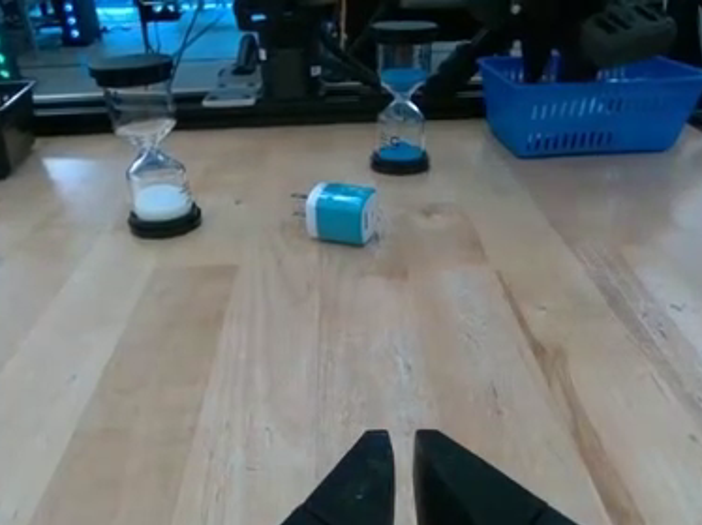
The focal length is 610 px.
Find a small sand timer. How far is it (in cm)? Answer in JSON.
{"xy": [134, 75], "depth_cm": 33.0}
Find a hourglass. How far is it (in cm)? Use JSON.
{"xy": [404, 38], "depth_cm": 41.5}
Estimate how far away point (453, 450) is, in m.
0.095
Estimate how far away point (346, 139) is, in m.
0.525
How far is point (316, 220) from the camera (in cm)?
35.1
